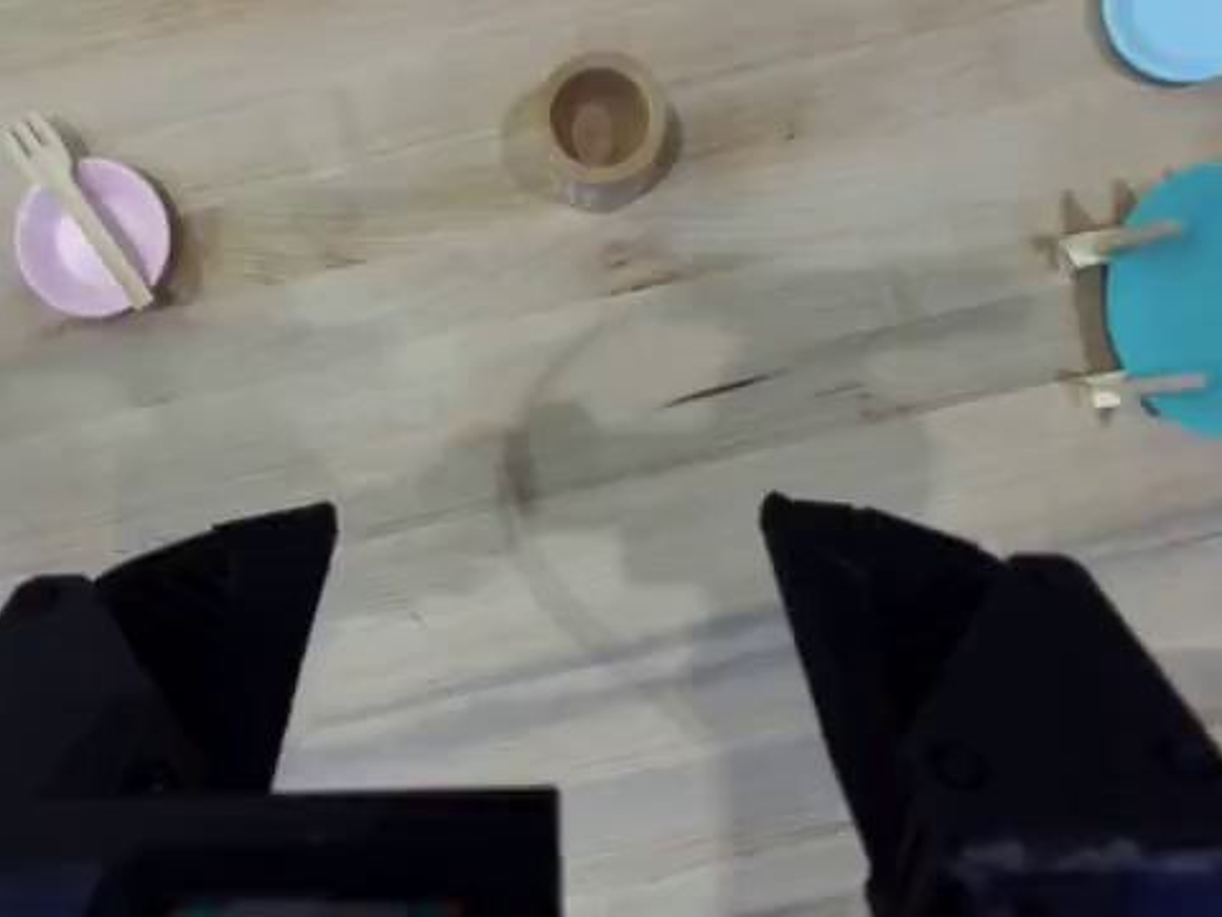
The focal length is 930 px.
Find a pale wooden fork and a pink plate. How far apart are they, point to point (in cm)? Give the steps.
Pale wooden fork: at (39, 154), depth ~ 46.6 cm
Pink plate: at (62, 268), depth ~ 47.3 cm
Gap across the image ~ 5.7 cm
Depth gap = 47.3 - 46.6 = 0.7 cm
Distance = sqrt(gap across the image**2 + depth gap**2) = sqrt(5.7**2 + 0.7**2) = 5.7 cm
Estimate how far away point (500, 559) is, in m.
0.471
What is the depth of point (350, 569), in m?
0.475
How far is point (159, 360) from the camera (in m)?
0.477
